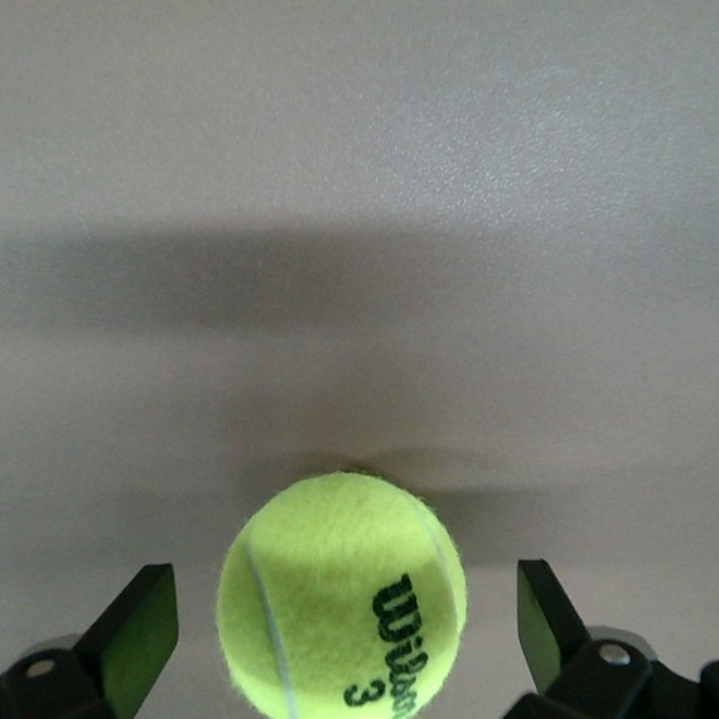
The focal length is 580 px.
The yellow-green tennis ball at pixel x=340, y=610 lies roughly 2.8 centimeters from the fingertips.
